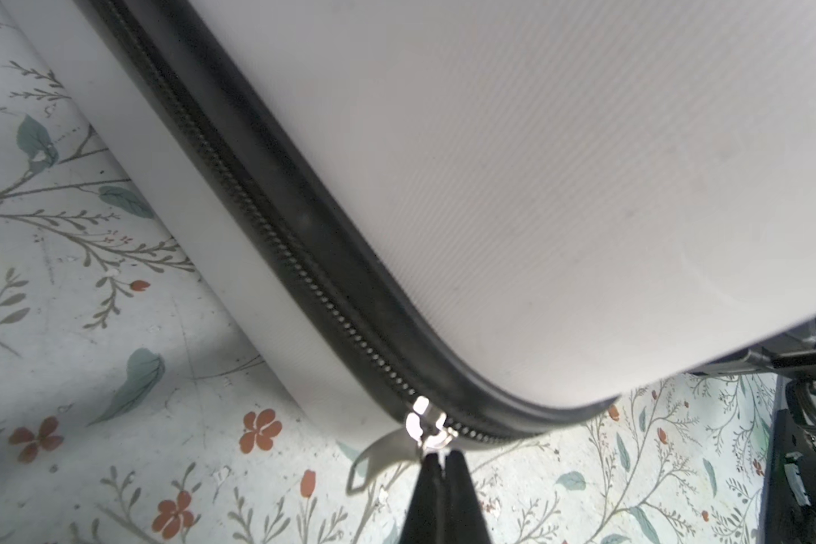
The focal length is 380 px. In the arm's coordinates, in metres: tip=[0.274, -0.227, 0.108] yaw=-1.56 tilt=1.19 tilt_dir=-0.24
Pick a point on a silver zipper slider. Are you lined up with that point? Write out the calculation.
Silver zipper slider: pixel (424, 435)
Going straight down, the gripper lands at: (321, 515)
Gap right in the image ~ -0.008 m, after correcting for the viewing angle (in raw pixels, the point is right of the landing spot)
Gap up in the image ~ 0.006 m
Image right, in the arm's axes = (cos(yaw), sin(yaw)) = (cos(-1.56), sin(-1.56)) = (0.011, -1.000)
Image up, in the arm's axes = (-sin(yaw), cos(yaw)) = (1.000, 0.011)
Move = gap right * image right + gap up * image up = -0.008 * (0.011, -1.000) + 0.006 * (1.000, 0.011) = (0.006, 0.008) m
New position = tip + move = (0.274, -0.227) + (0.006, 0.008) = (0.280, -0.219) m
Distance to move = sqrt(0.006**2 + 0.008**2) = 0.010 m
Lined up (within 0.02 m)? 0.010 < 0.02, so yes
